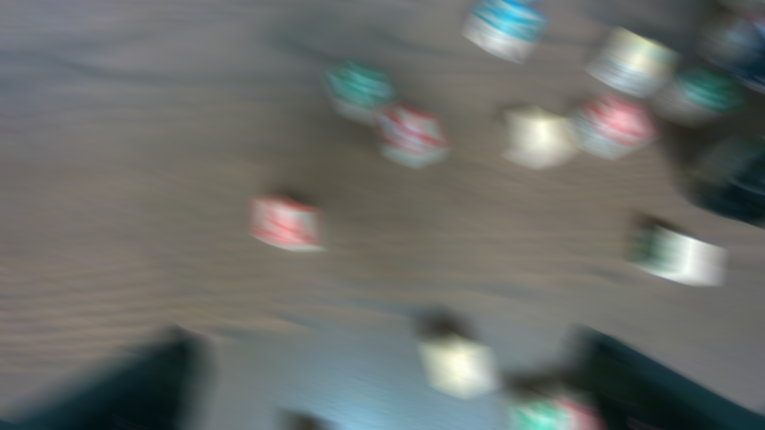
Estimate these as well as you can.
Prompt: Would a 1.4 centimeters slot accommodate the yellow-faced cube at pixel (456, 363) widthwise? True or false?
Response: false

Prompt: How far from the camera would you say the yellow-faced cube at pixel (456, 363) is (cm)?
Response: 26.9 centimeters

